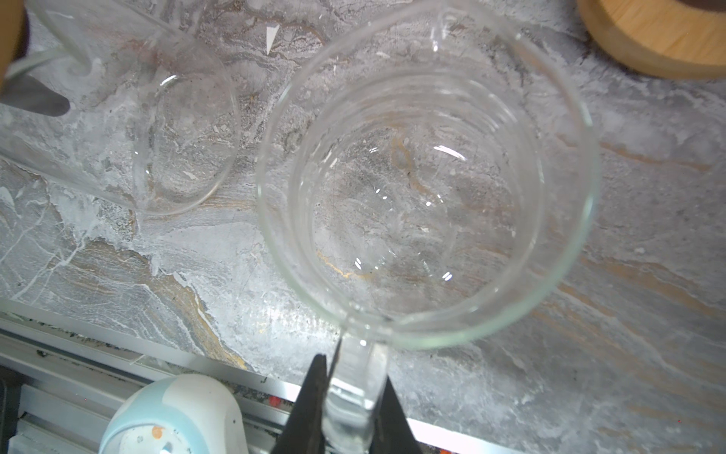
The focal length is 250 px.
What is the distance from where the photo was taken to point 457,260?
0.15 metres

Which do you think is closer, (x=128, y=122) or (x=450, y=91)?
(x=450, y=91)

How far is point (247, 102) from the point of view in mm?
183

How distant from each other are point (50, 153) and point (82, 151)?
4.2 cm

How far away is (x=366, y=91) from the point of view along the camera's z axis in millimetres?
162

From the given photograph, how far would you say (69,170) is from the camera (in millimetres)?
224

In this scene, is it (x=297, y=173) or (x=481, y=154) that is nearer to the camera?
(x=481, y=154)

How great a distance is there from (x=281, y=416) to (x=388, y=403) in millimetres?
137

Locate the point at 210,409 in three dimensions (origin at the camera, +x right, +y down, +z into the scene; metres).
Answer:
(-0.084, 0.109, 0.158)

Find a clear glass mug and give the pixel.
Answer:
(428, 177)

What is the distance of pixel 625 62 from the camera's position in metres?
0.12

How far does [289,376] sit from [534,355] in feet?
0.48

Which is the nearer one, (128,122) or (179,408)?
(179,408)

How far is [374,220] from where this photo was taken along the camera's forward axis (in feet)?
0.52

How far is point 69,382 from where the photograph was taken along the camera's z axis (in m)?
0.22

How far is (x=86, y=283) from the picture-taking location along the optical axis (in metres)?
0.21

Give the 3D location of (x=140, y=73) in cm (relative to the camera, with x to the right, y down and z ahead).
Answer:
(-16.9, -11.5, 20.8)

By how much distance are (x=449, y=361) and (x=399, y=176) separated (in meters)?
0.11
